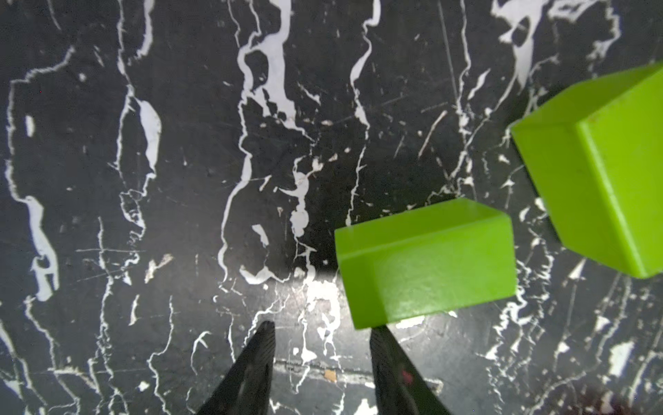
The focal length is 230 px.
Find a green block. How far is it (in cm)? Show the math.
Pixel: (429, 260)
Endpoints: (342, 279), (513, 241)
Size in the image = sqrt((513 - 342)**2 + (279 - 241)**2) = 175 px
Actual size ~ 5.7 cm
Depth = focal length * actual size / size in the image = 230 * 5.7 / 175 = 7.5 cm
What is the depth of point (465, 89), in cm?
9.4
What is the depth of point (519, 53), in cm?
9.0
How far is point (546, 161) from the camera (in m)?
0.087
